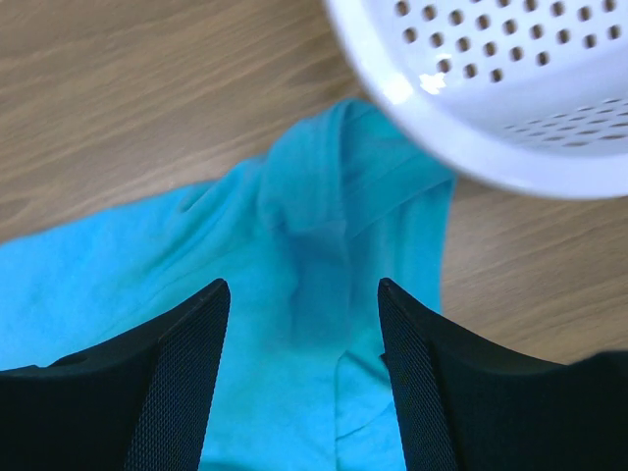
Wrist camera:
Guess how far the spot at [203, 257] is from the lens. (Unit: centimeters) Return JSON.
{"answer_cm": 19.3}
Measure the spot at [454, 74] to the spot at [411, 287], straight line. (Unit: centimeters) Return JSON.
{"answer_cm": 10.5}
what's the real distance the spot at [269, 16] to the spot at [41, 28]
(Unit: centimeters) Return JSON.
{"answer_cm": 10.8}
